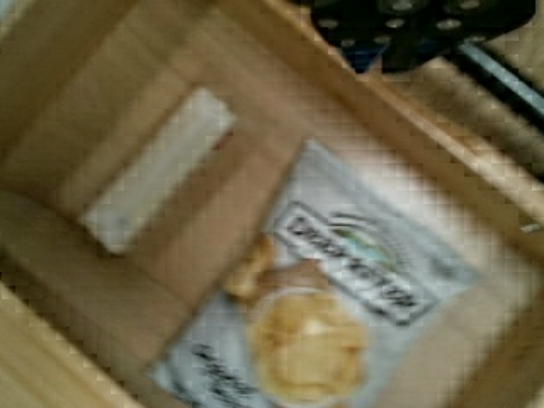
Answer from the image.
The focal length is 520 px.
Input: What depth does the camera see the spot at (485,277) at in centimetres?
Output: 34.4
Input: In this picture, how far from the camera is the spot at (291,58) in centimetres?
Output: 34.1
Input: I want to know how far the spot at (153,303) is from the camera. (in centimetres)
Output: 35.9
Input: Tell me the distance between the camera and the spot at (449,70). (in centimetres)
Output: 35.9
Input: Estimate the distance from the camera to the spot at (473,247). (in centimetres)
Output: 34.5
